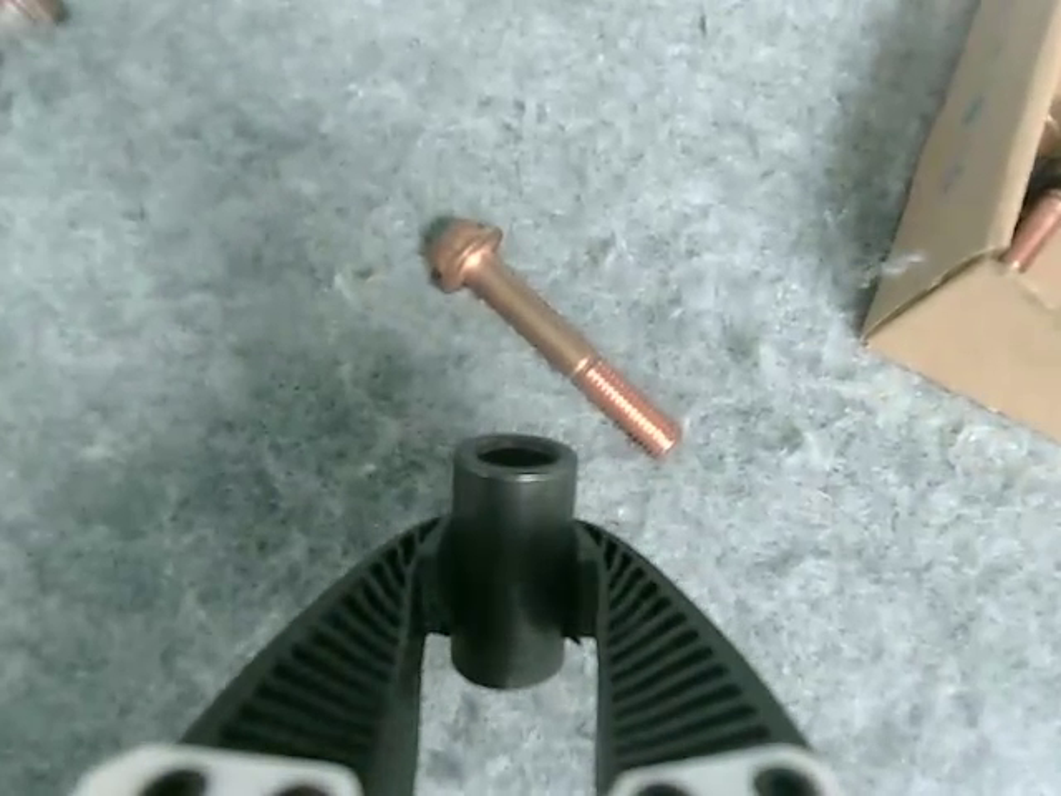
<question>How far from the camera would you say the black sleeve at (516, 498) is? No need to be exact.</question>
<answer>4 inches.</answer>
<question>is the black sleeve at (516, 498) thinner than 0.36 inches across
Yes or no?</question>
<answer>No.</answer>
